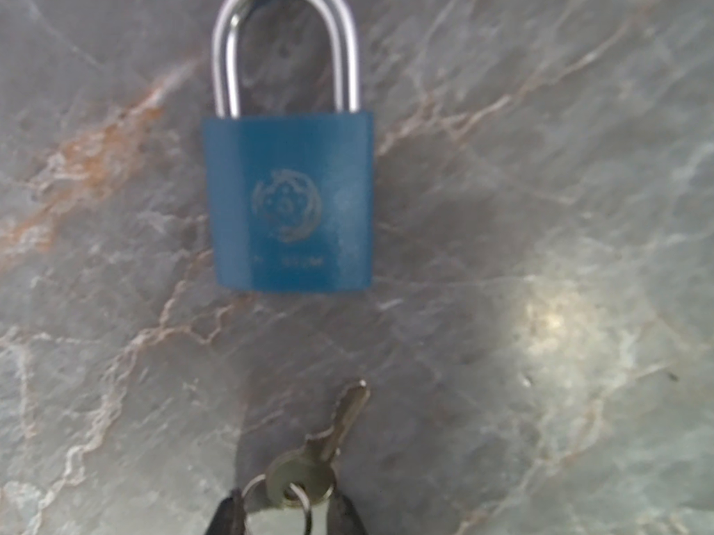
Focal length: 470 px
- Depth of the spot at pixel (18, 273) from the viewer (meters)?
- 0.084 m.
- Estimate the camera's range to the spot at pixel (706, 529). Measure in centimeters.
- 9.3 cm.
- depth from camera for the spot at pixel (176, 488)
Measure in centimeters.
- 9.9 cm.
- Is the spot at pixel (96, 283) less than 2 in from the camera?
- No.
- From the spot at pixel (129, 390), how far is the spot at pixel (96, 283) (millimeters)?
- 23 mm.
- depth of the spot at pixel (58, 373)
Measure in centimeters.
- 9.1 cm.
